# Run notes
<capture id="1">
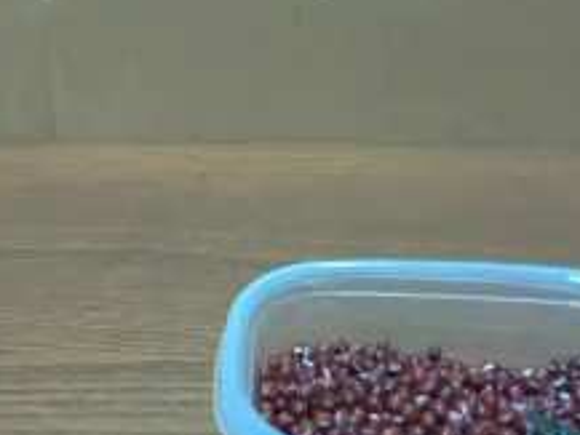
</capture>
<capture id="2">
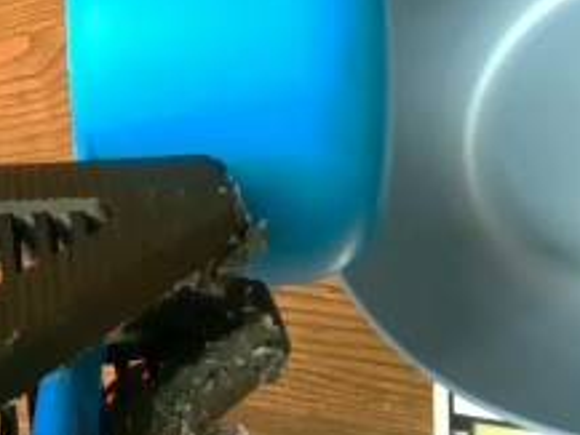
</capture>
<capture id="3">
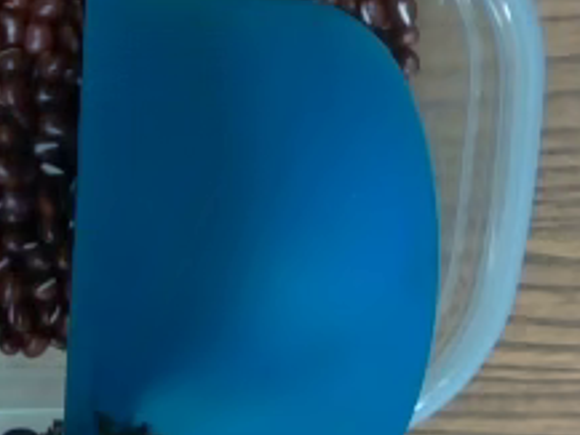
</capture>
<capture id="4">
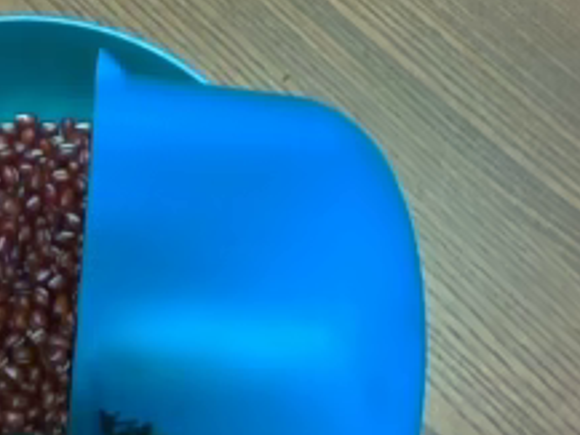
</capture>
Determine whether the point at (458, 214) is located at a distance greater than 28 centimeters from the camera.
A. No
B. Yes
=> B. Yes
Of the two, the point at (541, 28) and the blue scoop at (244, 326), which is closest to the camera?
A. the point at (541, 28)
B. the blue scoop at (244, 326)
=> B. the blue scoop at (244, 326)
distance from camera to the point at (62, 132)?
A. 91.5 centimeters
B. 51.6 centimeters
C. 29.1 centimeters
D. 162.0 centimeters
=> C. 29.1 centimeters
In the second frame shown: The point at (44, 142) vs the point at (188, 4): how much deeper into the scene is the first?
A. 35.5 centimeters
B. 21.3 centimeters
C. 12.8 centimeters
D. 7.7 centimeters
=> A. 35.5 centimeters
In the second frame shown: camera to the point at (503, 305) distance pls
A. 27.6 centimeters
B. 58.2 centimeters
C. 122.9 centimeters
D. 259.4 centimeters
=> A. 27.6 centimeters
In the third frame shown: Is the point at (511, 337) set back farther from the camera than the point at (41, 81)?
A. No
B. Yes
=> B. Yes
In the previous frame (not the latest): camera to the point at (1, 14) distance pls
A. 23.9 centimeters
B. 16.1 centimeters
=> B. 16.1 centimeters
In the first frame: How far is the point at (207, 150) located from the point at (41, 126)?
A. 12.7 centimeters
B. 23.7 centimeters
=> A. 12.7 centimeters
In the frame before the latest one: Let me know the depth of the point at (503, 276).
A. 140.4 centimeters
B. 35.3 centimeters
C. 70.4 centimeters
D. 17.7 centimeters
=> D. 17.7 centimeters
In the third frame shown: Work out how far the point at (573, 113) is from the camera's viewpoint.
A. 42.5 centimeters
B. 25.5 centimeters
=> B. 25.5 centimeters
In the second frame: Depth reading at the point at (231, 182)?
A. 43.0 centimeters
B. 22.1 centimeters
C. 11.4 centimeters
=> C. 11.4 centimeters
